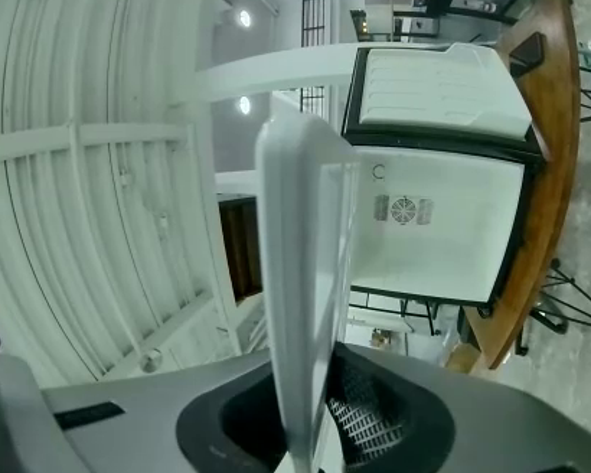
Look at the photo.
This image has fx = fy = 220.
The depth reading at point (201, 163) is 180 cm.
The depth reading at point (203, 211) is 191 cm.
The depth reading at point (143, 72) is 131 cm.
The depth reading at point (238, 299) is 262 cm.
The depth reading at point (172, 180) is 182 cm.
